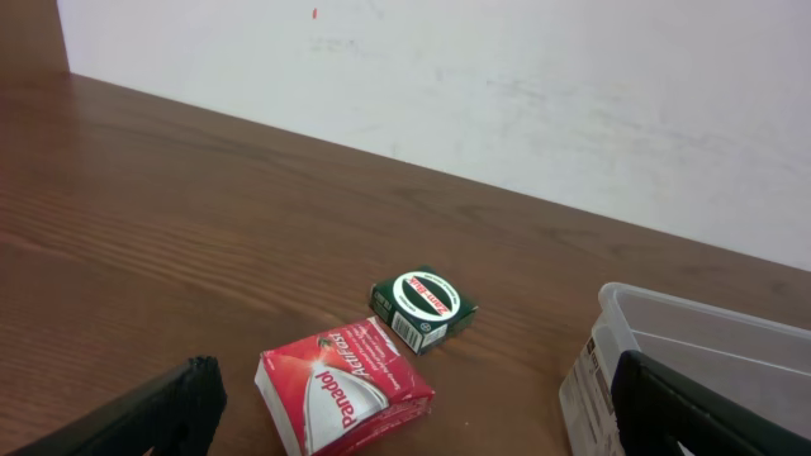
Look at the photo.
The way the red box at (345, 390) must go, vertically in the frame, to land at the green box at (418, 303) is up.
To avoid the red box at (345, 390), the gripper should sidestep right.
